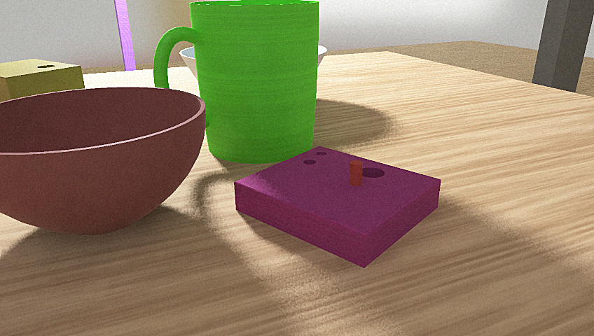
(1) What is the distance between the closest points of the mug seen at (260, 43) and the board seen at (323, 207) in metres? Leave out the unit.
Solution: 0.028
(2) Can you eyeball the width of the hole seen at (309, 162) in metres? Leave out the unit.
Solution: 0.009
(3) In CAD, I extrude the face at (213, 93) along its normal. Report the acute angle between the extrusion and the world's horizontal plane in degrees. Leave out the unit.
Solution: 2
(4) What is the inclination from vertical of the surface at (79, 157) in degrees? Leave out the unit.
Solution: 3
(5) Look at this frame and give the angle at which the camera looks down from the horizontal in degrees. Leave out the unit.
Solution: 23
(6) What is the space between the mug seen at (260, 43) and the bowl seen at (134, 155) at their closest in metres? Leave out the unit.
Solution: 0.016
